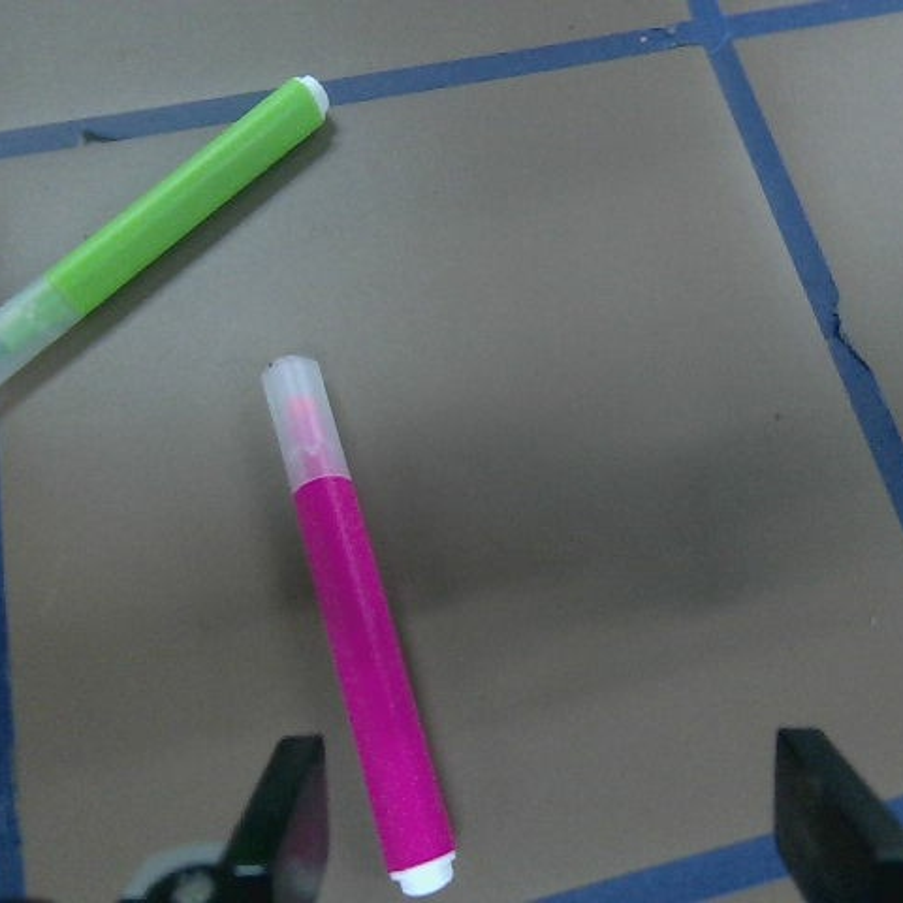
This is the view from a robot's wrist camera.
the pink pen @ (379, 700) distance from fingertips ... 2 in.
